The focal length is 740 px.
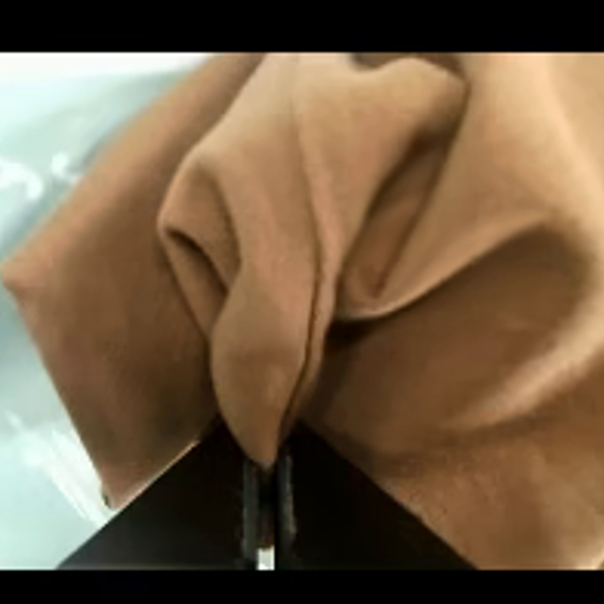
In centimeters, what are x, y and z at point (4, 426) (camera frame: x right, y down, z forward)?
(-6.3, 2.6, 15.3)

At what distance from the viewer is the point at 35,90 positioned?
13.7cm

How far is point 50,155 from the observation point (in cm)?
14.2

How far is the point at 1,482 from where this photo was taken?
6.19 inches

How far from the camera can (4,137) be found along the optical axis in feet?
0.446

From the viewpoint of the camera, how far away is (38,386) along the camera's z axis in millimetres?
155

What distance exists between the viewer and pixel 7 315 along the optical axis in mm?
146

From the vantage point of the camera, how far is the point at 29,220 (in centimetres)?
14.4

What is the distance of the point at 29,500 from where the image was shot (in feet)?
0.534

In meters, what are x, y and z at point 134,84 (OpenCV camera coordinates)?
(-0.034, -0.044, 0.148)

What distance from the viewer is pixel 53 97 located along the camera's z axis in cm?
14.0
